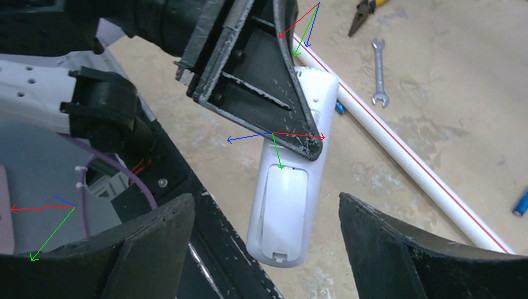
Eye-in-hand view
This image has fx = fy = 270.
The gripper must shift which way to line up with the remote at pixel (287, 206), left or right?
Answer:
right
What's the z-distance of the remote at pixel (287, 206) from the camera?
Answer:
179 millimeters
